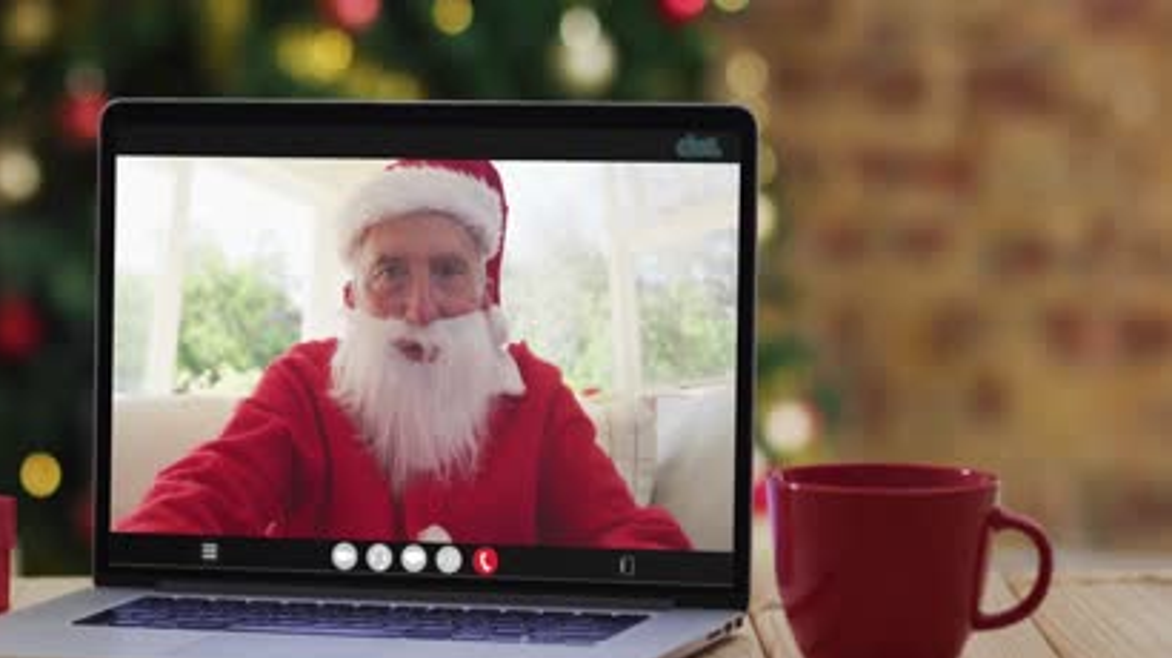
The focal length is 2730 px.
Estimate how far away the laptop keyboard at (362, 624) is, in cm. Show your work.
Opposite edges: (101, 610), (624, 631)
Actual size: about 25.7 cm
Apparent size = sqrt((624 - 101)^2 + (631 - 610)^2) = 523 px
Depth = focal length * actual size / apparent size = 2730 * 25.7 / 523 = 134.2 cm
